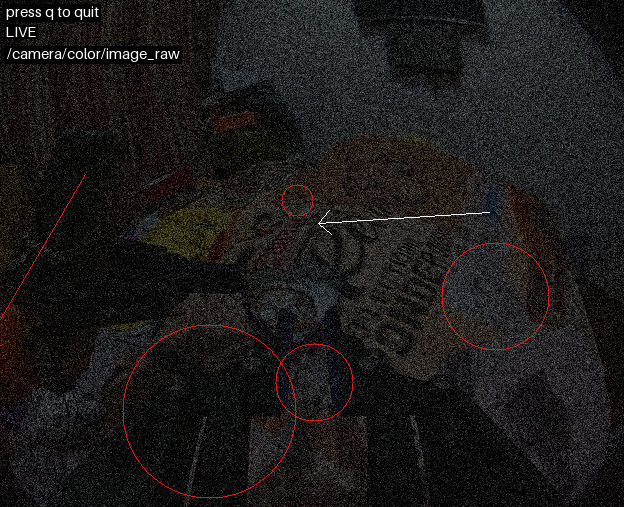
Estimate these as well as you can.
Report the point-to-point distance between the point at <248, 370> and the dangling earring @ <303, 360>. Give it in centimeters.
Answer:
approx. 15.0 centimetres
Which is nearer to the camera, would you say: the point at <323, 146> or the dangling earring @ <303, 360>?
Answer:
the dangling earring @ <303, 360>
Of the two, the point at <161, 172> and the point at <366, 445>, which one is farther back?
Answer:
the point at <161, 172>
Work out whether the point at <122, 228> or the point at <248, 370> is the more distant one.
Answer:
the point at <122, 228>
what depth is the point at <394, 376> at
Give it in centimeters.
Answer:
approx. 7.1 centimetres
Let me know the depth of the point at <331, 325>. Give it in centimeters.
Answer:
approx. 10.4 centimetres
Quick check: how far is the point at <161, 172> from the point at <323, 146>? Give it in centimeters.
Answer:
approx. 124.8 centimetres
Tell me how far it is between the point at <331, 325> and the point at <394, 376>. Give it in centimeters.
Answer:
approx. 3.9 centimetres
